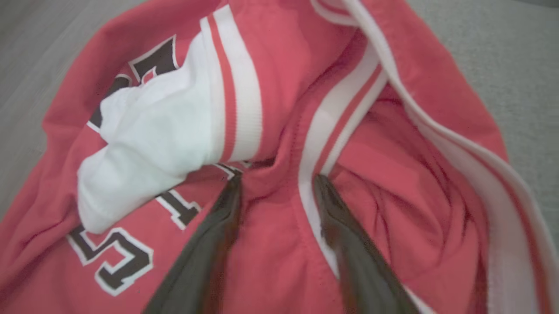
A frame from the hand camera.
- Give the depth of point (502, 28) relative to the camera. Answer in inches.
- approximately 5.4 in
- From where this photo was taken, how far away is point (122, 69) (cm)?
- approximately 15.2 cm
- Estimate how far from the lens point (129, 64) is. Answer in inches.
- approximately 6.0 in
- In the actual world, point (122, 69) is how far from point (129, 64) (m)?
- approximately 0.007 m
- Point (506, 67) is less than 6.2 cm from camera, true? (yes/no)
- no
